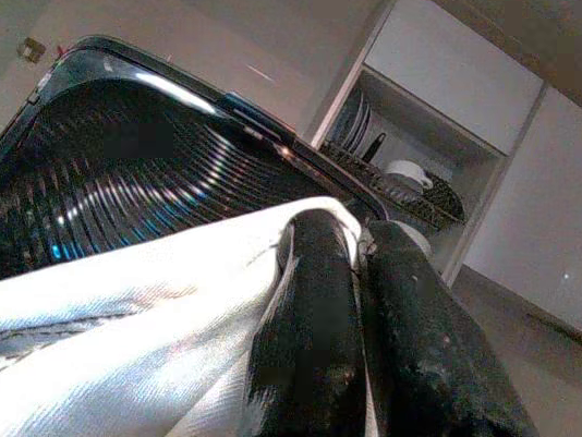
Q: How far is the spot at (435, 369) from me, looking through this camera? Use centimeters.
A: approximately 5.6 cm
Q: What's the depth of the spot at (300, 147) in this frame? Use centimeters.
A: approximately 64.1 cm
Q: What's the distance between the spot at (105, 325) and the spot at (435, 369)? Use centimeters.
A: approximately 5.9 cm
Q: What is the distance between the camera and the spot at (105, 325)? Use centimeters.
A: approximately 8.3 cm
Q: How much more remote from the camera is the spot at (55, 205) than the spot at (96, 325)? Use centimeters.
A: approximately 38.9 cm
Q: Camera-to-spot at (177, 159) range? Use centimeters.
A: approximately 56.8 cm
Q: Guess how far the spot at (3, 419) is from the lens. Use centimeters.
A: approximately 7.1 cm
Q: dist the spot at (177, 159) to the spot at (96, 325)? Use centimeters.
A: approximately 50.3 cm
